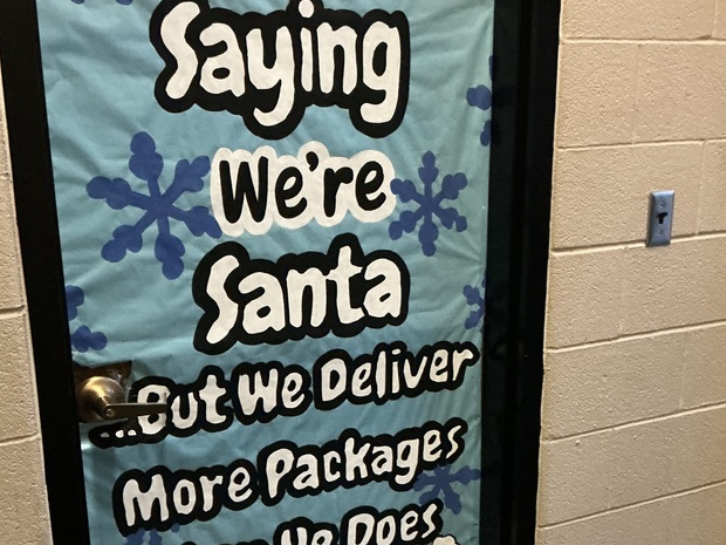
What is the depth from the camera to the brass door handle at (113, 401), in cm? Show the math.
Edges: (78, 406), (167, 406)
True size parallel to the image plane ≈ 15.4 cm
Size in pixels = 167 - 78 = 89 px
Focal length ≈ 970 px
Distance = focal length * true size / size in pixels = 970 * 15.4 / 89 = 167.8 cm
